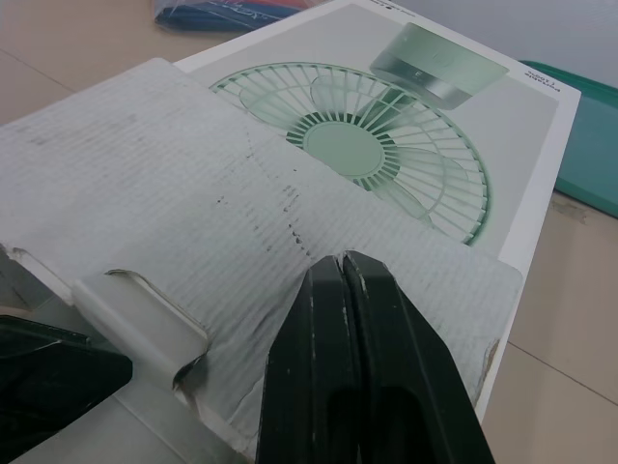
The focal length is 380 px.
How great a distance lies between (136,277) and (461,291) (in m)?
0.086

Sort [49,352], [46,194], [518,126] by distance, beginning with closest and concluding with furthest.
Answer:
[49,352]
[46,194]
[518,126]

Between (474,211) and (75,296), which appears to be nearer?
(75,296)

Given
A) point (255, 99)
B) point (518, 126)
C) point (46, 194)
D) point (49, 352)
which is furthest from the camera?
point (518, 126)

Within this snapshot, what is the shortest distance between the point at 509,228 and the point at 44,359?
0.441 ft

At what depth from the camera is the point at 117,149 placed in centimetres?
11.4

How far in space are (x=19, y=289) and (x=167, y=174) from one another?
0.108m

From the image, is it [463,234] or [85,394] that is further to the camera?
[463,234]

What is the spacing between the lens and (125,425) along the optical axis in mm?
144

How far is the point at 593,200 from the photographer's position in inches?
12.04

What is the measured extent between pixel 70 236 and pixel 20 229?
0.039 ft

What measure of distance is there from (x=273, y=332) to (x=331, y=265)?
2.3 centimetres

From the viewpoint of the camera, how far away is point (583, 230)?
10.98 inches

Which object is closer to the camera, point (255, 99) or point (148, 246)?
point (148, 246)

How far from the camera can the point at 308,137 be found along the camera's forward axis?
137mm

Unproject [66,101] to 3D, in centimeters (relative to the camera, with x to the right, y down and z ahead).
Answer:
(-7.9, -4.4, 12.1)

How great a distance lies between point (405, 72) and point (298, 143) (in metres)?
0.079

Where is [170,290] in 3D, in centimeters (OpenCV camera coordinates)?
(-3.4, 1.3, 9.2)

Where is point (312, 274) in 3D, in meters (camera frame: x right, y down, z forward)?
(0.001, 0.009, 0.092)

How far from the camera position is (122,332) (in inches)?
3.25

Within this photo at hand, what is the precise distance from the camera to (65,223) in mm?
97

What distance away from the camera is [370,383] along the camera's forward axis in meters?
0.061

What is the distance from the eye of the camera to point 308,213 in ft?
0.376
